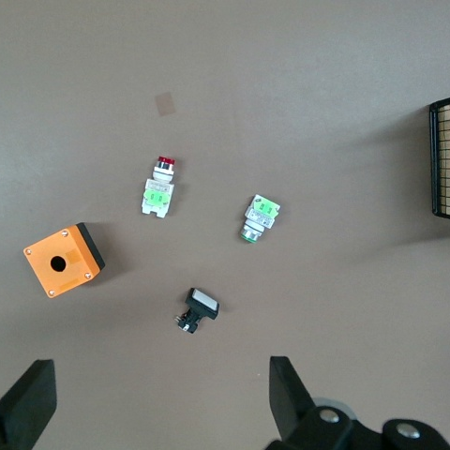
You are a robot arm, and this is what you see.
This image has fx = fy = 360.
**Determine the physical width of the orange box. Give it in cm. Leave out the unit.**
8.9

